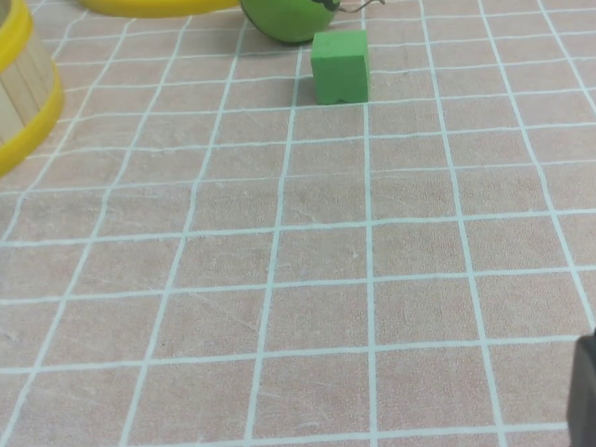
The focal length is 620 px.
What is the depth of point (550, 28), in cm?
48.6
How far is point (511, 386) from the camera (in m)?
0.261
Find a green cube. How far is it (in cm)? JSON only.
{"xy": [340, 47], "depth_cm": 40.4}
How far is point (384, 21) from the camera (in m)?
0.508
